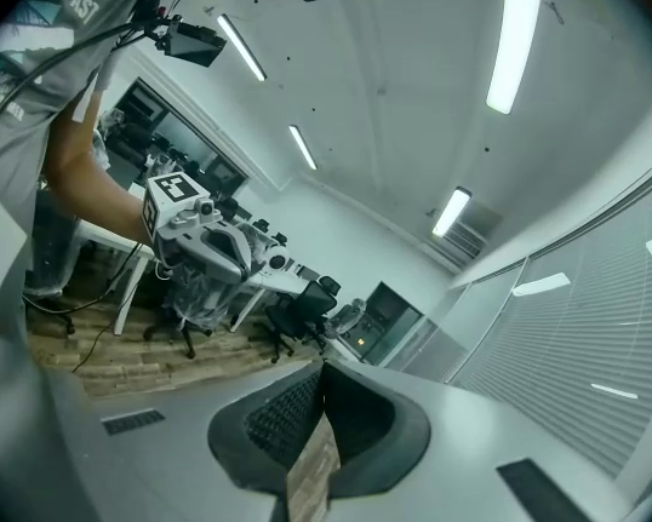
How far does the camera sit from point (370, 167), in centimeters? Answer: About 370.0 cm.
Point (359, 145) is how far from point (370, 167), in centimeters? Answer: 54.3 cm or so.
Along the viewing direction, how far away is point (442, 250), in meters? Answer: 3.395 m, roughly.
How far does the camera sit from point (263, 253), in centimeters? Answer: The depth is 134.1 cm.
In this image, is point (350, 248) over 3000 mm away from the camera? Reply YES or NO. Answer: YES
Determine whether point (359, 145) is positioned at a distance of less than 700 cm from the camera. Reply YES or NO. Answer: YES
